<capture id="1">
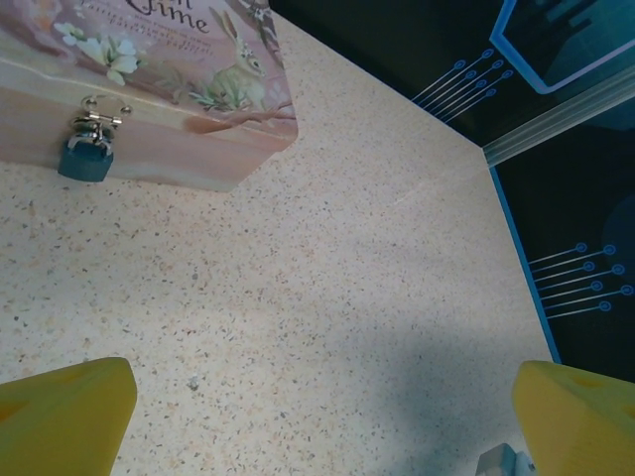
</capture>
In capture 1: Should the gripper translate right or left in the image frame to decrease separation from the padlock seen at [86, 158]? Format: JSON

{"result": "left"}

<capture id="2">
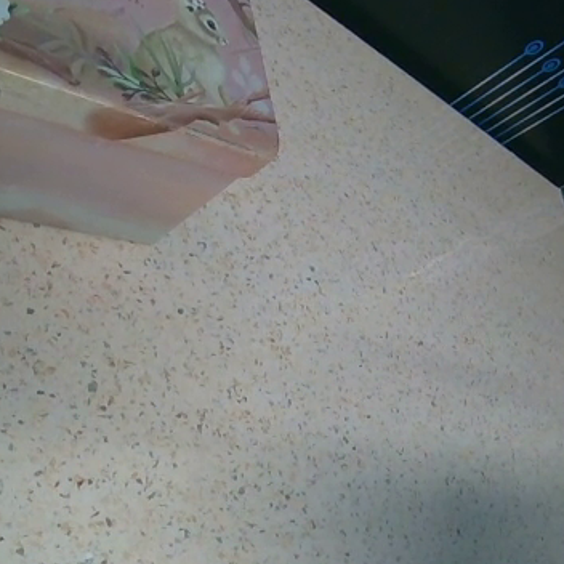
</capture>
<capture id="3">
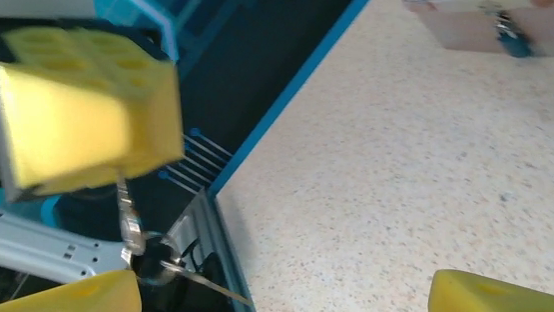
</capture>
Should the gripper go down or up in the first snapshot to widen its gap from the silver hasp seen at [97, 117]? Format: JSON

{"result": "down"}

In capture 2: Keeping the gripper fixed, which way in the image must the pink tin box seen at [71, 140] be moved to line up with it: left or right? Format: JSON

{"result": "right"}

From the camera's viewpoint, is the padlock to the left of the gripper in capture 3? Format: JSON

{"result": false}

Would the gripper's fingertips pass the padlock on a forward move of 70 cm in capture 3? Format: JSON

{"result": true}

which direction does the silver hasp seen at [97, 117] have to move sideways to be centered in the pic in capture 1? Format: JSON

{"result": "right"}

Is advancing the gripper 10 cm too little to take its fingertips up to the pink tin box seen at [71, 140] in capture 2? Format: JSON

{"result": true}

